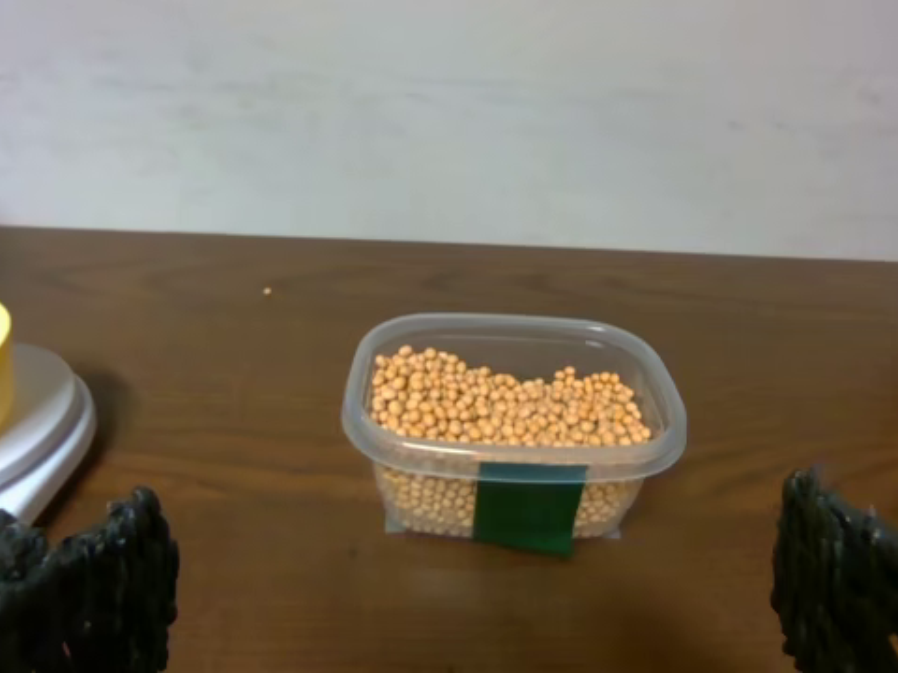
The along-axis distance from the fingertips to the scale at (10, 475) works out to 15.3 centimetres.
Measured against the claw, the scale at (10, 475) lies left.
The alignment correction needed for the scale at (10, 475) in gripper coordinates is 21.0 centimetres left and 10.5 centimetres down.
